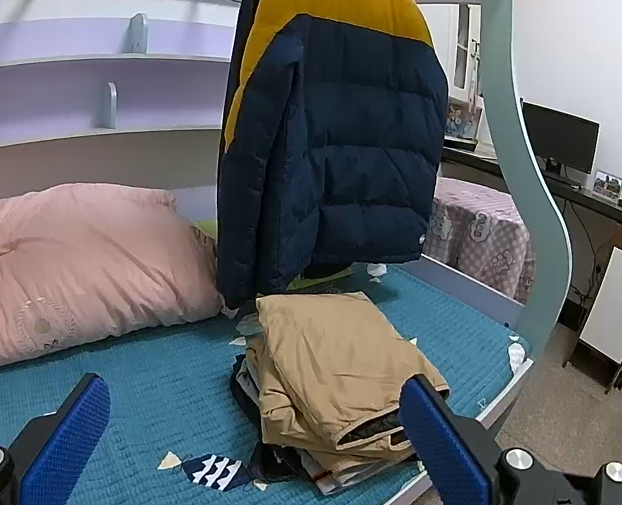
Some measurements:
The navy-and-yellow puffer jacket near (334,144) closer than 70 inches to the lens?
yes
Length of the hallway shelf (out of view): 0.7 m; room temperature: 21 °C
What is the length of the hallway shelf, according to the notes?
0.7 m
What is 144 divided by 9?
144 divided by 9 is 16.
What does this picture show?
A gripper with blue-padded fingers reaches over a bed with a teal cover, where folded clothes lie near a pink pillow and a navy and yellow puffer jacket hangs above.
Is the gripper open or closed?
The gripper is open, with its two blue-padded fingers spread wide apart.
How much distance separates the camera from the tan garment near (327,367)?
21.3 inches
